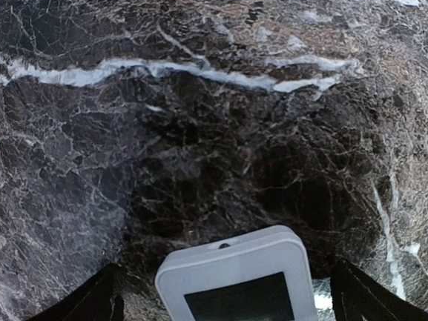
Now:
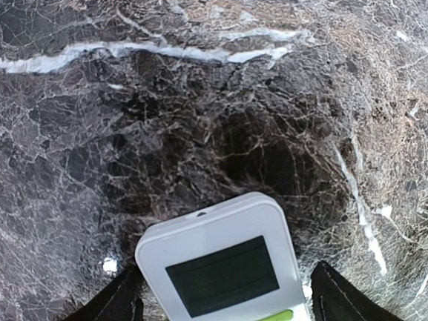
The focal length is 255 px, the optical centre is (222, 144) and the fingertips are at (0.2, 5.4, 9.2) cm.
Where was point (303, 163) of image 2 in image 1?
[340, 199]
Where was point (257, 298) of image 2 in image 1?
out of view
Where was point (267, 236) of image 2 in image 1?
[287, 273]
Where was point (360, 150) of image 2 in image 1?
[397, 188]
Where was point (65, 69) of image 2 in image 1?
[101, 85]
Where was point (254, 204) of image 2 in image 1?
[278, 242]
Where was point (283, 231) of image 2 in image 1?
[304, 269]
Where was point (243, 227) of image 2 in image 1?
[264, 263]
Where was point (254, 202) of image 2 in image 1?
[277, 240]
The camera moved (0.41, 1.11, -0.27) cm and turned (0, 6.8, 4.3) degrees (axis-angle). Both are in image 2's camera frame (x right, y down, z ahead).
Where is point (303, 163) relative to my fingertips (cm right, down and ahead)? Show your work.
Same point in image 1: (340, 199)
Lens distortion: too large to triangulate
Estimated depth ~ 10.1 cm
Right of the camera ~ 3.4 cm
Down from the camera ~ 0.8 cm
From the fingertips = (right, down, depth) - fingertips = (3.4, 0.8, 10.1) - (0.2, 5.4, 9.2) = (3.2, -4.6, 0.9) cm
Between the fingers? no
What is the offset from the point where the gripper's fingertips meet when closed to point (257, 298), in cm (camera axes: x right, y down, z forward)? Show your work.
Same point in image 1: out of view, so can't triangulate
Estimated depth ~ 8.5 cm
Right of the camera ~ 1.4 cm
Down from the camera ~ 5.9 cm
From the fingertips = (right, down, depth) - fingertips = (1.4, 5.9, 8.5) - (0.2, 5.4, 9.2) = (1.2, 0.5, -0.7) cm
Between the fingers? yes
